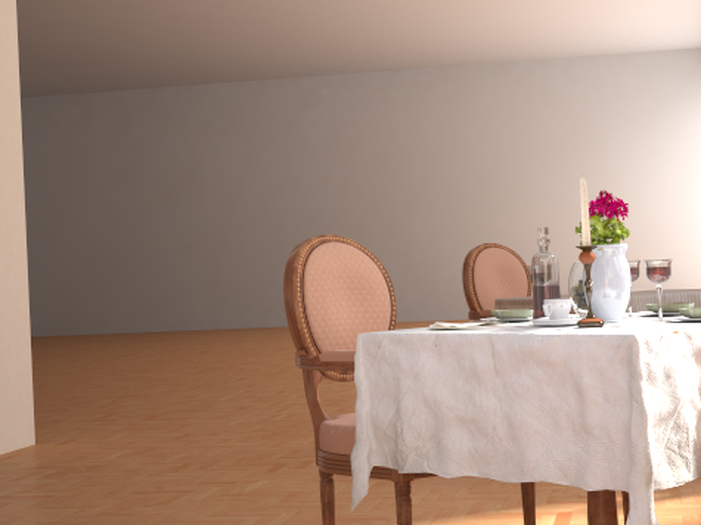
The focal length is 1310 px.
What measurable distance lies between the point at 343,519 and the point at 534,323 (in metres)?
1.69

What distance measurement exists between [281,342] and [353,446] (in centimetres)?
1287

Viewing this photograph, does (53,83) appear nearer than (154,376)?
No

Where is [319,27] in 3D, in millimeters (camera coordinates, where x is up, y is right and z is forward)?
(3034, -394, 16881)

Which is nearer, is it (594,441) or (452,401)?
(594,441)

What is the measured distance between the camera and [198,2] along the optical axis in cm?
1509

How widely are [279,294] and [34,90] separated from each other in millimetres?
5152

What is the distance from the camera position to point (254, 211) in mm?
21287

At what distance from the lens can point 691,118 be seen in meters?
19.7

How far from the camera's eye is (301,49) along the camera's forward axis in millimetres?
18494

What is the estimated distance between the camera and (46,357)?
15.4m

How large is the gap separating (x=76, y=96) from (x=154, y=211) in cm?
236

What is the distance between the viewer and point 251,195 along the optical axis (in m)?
21.3

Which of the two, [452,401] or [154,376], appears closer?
[452,401]

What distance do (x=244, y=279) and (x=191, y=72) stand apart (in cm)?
344

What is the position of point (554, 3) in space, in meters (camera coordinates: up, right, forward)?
(3.18, 2.50, 15.92)

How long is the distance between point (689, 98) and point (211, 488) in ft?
52.5

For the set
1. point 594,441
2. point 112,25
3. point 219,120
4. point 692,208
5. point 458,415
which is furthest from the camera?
point 219,120

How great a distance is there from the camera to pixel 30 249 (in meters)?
22.2

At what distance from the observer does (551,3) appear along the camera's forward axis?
1591 cm

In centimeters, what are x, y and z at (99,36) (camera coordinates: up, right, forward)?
(290, -321, 1694)

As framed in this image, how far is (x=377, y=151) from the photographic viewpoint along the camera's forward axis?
2083 cm

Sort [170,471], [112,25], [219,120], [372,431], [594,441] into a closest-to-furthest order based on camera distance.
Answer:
[594,441]
[372,431]
[170,471]
[112,25]
[219,120]
